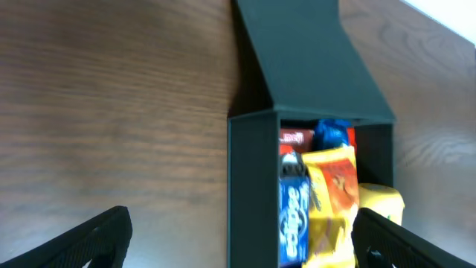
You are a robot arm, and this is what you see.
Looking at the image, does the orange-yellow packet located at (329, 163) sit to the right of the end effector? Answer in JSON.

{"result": true}

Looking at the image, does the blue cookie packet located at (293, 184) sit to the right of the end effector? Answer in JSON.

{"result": true}

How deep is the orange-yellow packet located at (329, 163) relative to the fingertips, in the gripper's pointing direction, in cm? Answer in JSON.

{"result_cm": 12.4}

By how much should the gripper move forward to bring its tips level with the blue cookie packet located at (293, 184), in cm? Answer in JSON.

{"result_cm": 10.0}

